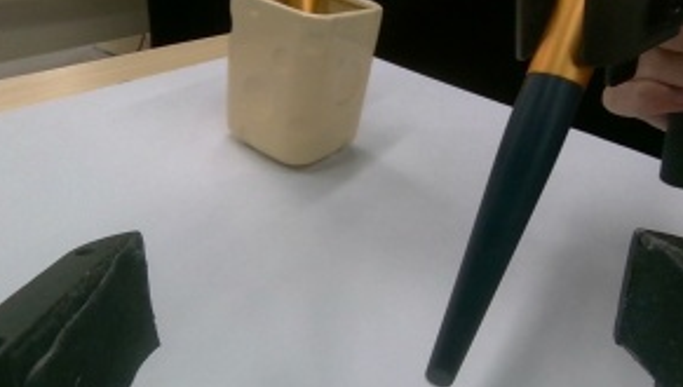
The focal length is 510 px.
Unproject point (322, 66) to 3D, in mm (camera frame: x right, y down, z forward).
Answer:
(-12, -78, 319)

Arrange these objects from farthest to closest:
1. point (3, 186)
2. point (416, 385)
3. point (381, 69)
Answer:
point (381, 69), point (3, 186), point (416, 385)

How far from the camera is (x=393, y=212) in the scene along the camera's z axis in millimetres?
339

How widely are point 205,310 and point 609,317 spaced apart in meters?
0.223

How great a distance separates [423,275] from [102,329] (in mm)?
232

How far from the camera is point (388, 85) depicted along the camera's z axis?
0.535 metres

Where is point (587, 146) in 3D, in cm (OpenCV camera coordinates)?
(23.6, -4.5, 49.3)

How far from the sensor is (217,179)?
0.336 meters

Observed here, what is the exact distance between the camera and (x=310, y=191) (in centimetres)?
34.3

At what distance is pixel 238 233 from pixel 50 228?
0.100m

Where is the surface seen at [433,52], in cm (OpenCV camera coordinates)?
(17.7, -27.3, 100.5)

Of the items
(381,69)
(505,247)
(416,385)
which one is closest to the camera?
(505,247)

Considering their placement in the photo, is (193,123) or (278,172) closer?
(278,172)

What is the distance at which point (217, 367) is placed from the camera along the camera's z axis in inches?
8.44

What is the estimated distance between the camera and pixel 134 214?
0.951 feet

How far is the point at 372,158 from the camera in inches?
15.59

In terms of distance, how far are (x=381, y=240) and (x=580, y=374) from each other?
5.04 inches

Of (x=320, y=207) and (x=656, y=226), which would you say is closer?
(x=320, y=207)

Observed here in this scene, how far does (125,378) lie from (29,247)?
21.2 centimetres

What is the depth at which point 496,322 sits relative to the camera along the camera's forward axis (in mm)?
268

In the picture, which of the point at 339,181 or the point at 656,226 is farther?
the point at 656,226

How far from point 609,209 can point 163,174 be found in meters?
0.331

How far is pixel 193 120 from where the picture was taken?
1.300ft
